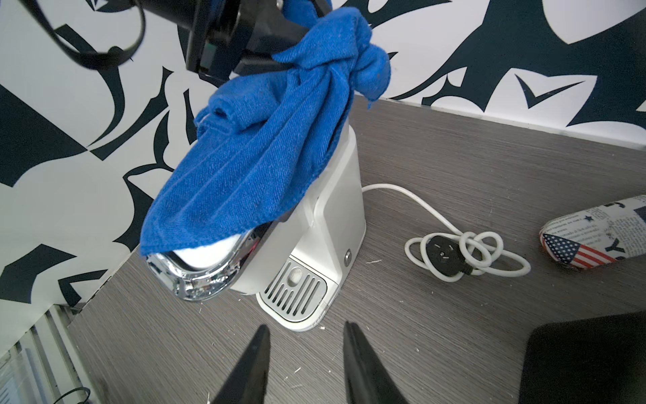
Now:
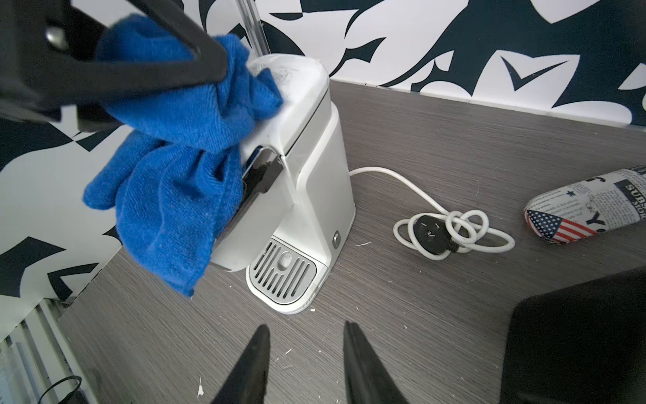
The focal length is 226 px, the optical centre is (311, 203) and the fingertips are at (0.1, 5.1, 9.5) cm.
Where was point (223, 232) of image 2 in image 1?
[245, 264]
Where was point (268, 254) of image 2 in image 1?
[279, 271]
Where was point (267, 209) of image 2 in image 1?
[285, 235]
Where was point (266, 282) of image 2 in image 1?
[276, 298]
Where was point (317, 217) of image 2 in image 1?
[331, 236]
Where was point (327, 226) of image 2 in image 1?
[340, 245]
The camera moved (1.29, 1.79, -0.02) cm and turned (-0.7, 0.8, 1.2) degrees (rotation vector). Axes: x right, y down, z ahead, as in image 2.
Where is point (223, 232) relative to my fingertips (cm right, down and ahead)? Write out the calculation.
Match in image 1: (245, 264)
Lens distortion: small, but non-square pixels can throw off triangulation
Estimated depth ≈ 14.8 cm
Right of the camera = (x - centre x) × depth / focal length = (223 - 311) × 14.8 / 226 = -5.8 cm
Down from the camera = (y - centre y) × depth / focal length = (232 - 203) × 14.8 / 226 = 1.9 cm
Offset = (right, down, depth) - fingertips = (-5.8, 1.9, 14.8) - (0.1, 5.1, 9.5) = (-5.9, -3.2, 5.3) cm
Would the fingertips close on that exact spot? no
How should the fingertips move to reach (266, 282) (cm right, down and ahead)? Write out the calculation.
Match in image 1: (276, 298)
Lens distortion: small, but non-square pixels can throw off triangulation
Estimated depth ≈ 33.1 cm
Right of the camera ≈ -6.6 cm
Down from the camera ≈ 10.8 cm
Offset = (right, down, depth) - fingertips = (-6.6, 10.8, 33.1) - (0.1, 5.1, 9.5) = (-6.7, 5.7, 23.6) cm
Would the fingertips close on that exact spot? no
